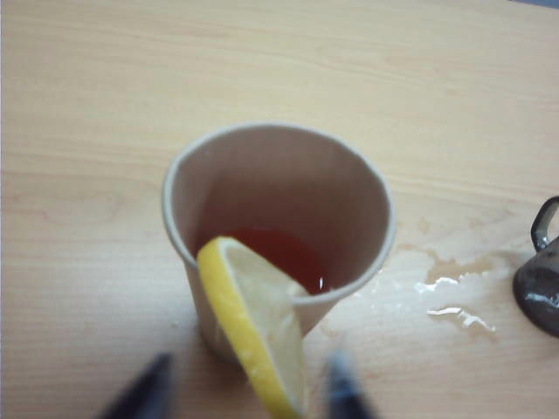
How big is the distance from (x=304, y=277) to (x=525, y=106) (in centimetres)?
31.2

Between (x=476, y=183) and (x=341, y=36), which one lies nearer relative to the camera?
(x=476, y=183)

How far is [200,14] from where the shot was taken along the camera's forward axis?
1.212 ft

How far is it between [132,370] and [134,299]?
0.111ft

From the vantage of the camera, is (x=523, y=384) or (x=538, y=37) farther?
(x=538, y=37)

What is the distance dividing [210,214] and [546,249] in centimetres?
19.5

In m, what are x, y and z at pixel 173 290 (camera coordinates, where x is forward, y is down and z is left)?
(0.202, 0.041, 0.058)

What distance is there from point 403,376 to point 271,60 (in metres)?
0.268

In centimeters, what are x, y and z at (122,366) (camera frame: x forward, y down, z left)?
(17.7, 6.9, 7.3)

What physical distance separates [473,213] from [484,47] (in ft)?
0.837

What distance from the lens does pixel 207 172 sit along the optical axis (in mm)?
147

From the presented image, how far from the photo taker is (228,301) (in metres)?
0.092

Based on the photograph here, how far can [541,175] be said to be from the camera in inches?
12.37

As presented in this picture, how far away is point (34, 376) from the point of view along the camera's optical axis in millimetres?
168

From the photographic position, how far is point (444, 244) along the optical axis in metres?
0.252

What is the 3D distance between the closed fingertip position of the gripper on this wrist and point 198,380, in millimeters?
97

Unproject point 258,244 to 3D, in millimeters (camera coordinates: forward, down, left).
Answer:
(190, 16, 13)

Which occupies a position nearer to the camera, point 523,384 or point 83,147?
point 523,384

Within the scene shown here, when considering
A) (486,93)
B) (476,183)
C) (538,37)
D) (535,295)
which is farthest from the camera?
(538,37)

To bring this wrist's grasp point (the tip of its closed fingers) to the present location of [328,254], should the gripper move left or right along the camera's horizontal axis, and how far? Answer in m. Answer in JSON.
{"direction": "right", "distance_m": 0.029}

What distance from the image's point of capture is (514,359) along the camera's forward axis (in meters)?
0.213

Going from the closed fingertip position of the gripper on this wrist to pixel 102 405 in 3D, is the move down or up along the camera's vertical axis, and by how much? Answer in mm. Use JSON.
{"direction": "down", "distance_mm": 43}

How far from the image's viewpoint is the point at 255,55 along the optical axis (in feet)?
1.131

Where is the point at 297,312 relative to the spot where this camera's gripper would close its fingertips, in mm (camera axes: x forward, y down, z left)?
(19, -9, -12)

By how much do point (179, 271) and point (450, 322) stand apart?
0.491 ft

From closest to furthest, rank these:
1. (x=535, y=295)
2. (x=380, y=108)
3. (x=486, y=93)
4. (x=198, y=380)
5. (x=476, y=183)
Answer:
(x=198, y=380) → (x=535, y=295) → (x=476, y=183) → (x=380, y=108) → (x=486, y=93)

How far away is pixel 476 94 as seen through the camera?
37.1 cm
